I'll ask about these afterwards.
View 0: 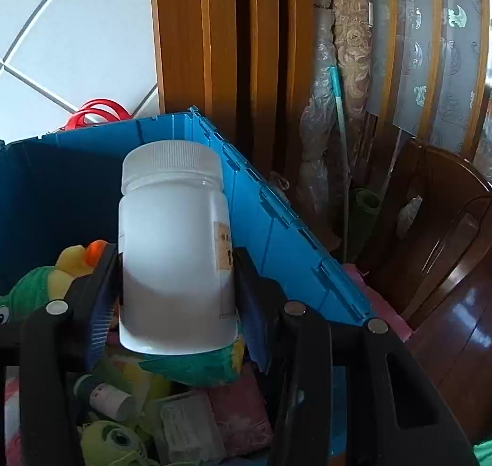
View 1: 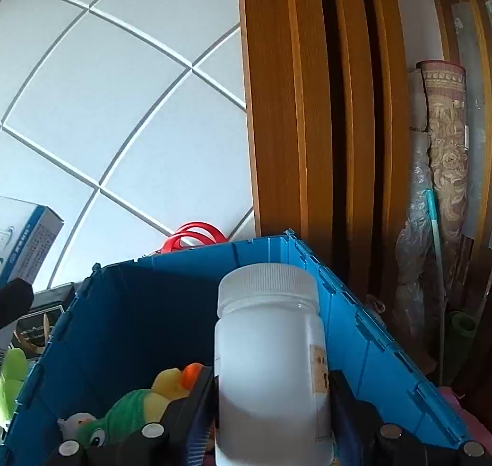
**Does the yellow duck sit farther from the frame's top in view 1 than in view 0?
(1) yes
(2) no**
1

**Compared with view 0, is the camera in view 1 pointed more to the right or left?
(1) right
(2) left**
2

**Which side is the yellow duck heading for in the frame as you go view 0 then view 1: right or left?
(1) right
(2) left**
1

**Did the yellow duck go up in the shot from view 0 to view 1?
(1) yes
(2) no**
2

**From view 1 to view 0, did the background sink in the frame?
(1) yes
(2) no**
2

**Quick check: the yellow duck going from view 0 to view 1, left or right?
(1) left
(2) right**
2

